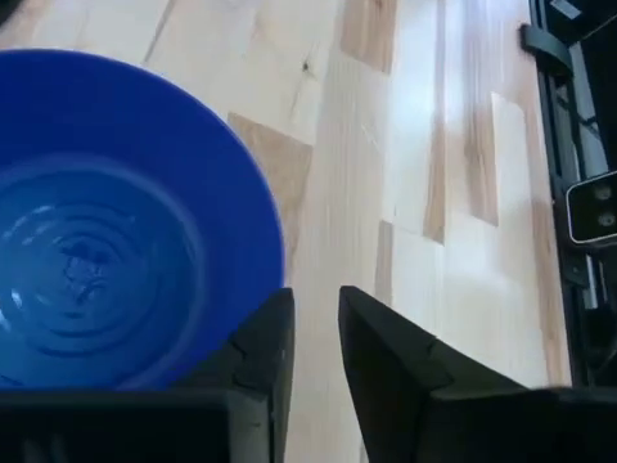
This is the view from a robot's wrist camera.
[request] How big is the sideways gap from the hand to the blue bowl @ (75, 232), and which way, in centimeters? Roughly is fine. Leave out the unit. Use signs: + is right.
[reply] -9
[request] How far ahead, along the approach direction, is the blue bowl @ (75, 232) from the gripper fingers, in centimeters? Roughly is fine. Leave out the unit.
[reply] 5
